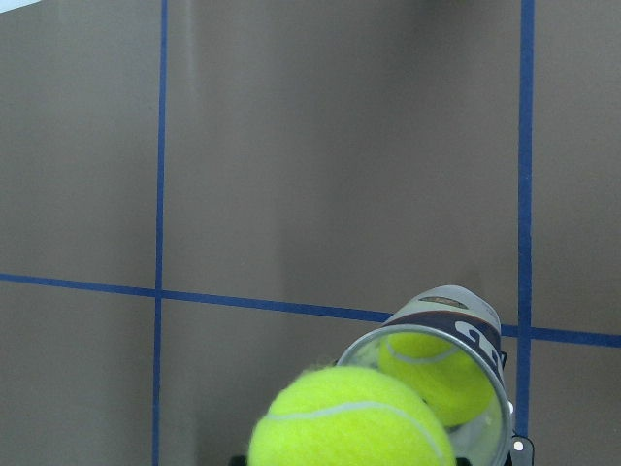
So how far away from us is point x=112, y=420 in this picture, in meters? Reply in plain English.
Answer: Seen from the camera, point x=112, y=420 lies at a depth of 0.570 meters.
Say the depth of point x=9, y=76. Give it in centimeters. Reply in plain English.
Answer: From the lens, point x=9, y=76 is about 65.5 centimeters away.
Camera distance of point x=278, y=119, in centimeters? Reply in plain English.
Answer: The distance between the lens and point x=278, y=119 is 46.8 centimeters.
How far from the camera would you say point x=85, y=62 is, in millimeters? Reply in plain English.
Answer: Point x=85, y=62 has a depth from the camera of 587 millimeters.
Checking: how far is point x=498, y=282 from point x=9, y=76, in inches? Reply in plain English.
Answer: From point x=498, y=282 to point x=9, y=76 it is 28.2 inches.
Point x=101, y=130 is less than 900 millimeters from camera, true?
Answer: Yes.
